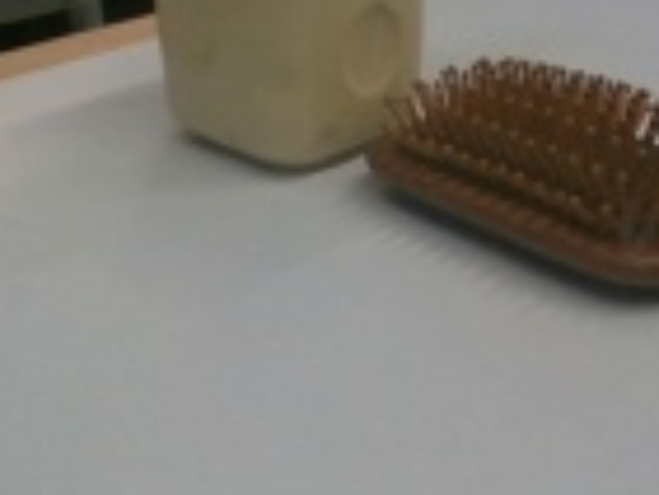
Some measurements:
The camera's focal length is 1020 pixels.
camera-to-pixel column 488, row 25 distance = 54 centimetres
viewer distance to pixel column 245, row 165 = 39 centimetres
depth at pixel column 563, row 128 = 34 centimetres
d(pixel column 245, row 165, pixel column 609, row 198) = 15 centimetres
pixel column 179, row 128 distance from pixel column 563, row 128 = 17 centimetres
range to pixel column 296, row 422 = 26 centimetres
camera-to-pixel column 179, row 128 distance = 43 centimetres
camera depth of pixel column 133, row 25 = 63 centimetres
